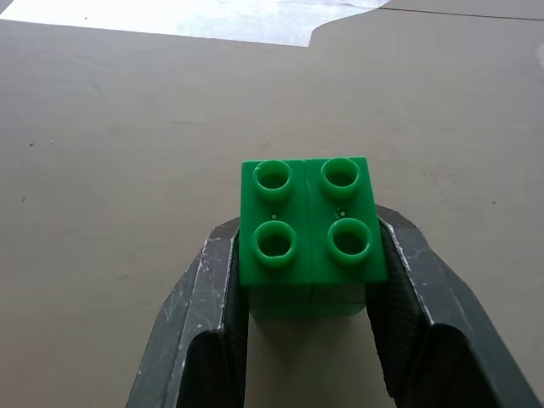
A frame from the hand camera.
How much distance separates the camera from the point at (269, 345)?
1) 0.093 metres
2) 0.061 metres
1) 0.093 metres
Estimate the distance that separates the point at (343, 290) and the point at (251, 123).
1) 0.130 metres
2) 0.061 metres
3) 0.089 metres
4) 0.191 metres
3) 0.089 metres
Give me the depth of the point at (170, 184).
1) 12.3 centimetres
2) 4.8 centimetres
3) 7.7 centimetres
1) 12.3 centimetres
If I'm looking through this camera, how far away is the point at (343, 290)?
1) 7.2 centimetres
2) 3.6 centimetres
1) 7.2 centimetres
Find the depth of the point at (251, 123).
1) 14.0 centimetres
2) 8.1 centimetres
1) 14.0 centimetres
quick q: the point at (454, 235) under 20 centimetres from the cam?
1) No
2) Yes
2) Yes
